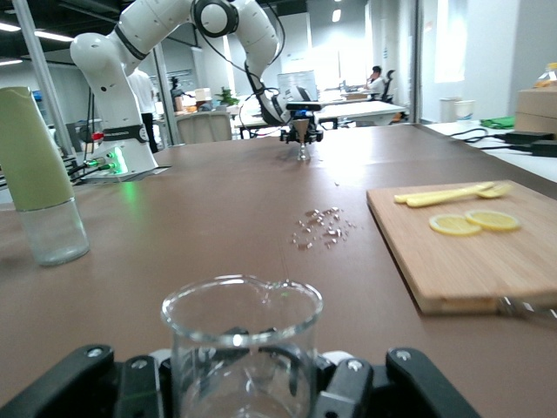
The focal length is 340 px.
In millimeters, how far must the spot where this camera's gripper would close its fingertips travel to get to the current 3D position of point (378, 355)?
131

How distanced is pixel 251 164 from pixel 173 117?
86.3 centimetres

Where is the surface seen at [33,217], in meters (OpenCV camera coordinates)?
(-0.329, 0.009, 0.444)

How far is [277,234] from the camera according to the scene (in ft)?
1.608

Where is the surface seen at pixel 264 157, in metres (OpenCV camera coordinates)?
(-0.054, -0.176, 1.113)

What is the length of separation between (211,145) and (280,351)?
1491mm

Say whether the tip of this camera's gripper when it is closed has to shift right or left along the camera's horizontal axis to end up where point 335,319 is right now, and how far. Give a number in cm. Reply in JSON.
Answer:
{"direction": "right", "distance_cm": 5.9}

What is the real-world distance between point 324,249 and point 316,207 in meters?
0.163

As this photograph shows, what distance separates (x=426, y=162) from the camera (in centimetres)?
80.9

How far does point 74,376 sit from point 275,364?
0.202 feet

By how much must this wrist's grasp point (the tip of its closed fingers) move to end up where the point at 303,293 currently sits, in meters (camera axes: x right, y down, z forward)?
(0.022, -0.019, 0.000)

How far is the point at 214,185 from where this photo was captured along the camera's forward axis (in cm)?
81.2

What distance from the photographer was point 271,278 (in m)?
0.375

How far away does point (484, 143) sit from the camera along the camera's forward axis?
99.2 cm

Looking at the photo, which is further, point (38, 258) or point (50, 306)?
point (38, 258)

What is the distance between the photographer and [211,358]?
11.1cm

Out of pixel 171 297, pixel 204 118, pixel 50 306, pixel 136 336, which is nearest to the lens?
pixel 171 297

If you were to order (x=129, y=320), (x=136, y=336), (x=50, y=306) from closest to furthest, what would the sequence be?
(x=136, y=336) → (x=129, y=320) → (x=50, y=306)

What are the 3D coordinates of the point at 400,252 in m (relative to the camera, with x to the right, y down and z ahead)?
(0.129, 0.045, 0.361)

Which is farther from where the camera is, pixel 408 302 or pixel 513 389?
pixel 408 302

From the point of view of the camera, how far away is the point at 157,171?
107.4 cm

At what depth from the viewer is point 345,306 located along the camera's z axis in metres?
0.312

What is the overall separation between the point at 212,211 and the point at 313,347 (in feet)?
1.714

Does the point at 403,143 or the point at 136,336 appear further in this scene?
the point at 403,143

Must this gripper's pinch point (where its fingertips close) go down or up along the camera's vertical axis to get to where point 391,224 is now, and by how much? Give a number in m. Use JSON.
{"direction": "up", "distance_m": 0.042}

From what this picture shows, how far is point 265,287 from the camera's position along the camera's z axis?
0.167 metres

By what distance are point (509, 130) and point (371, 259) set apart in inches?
43.24
